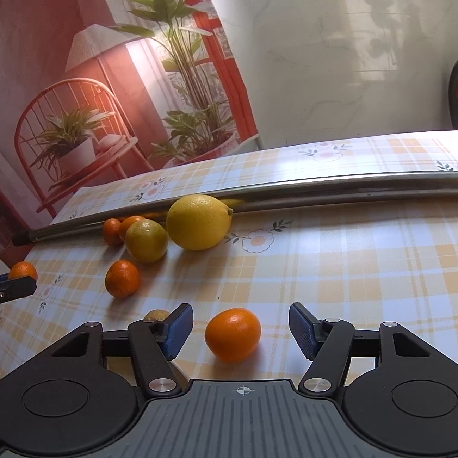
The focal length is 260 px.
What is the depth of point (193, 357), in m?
0.189
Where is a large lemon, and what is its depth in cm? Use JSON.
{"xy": [198, 221], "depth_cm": 23.5}
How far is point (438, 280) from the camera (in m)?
0.161
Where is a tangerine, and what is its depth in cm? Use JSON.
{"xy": [231, 336], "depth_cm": 16.3}
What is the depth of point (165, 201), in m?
0.303
